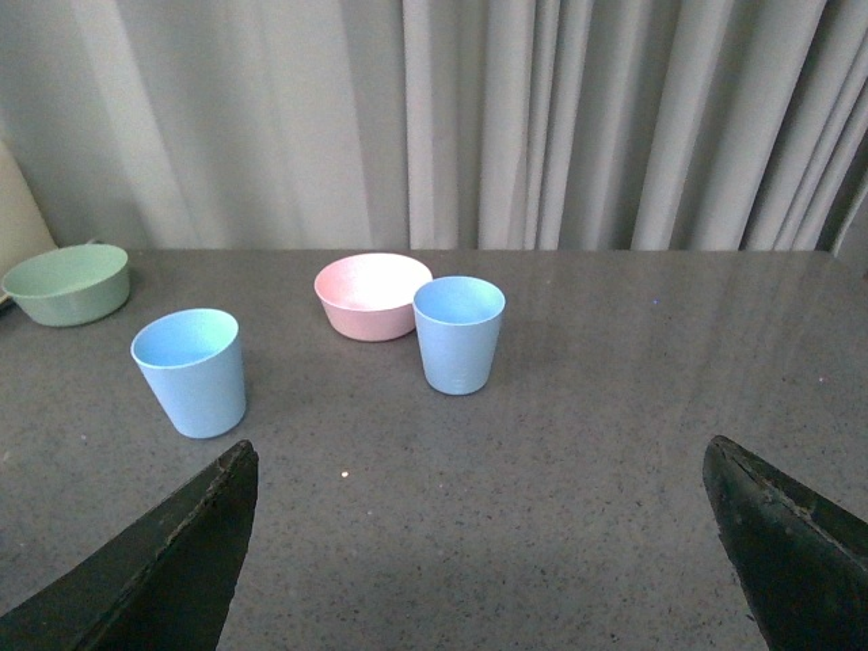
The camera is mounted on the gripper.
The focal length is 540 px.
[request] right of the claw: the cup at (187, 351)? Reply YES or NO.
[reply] NO
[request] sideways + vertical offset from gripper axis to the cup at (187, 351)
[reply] left 20.9 cm, then down 16.3 cm
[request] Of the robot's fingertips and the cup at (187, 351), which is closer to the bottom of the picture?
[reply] the robot's fingertips
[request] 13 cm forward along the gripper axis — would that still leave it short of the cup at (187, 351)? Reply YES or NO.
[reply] YES
